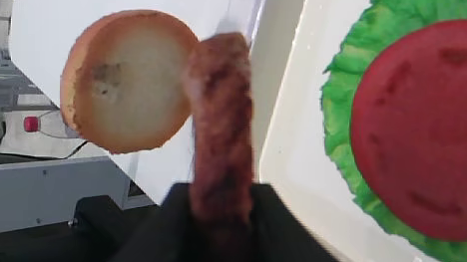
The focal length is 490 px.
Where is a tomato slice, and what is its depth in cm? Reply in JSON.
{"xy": [444, 120], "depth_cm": 18.5}
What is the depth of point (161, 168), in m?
0.40
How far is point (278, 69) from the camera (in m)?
0.29
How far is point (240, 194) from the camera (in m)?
0.10
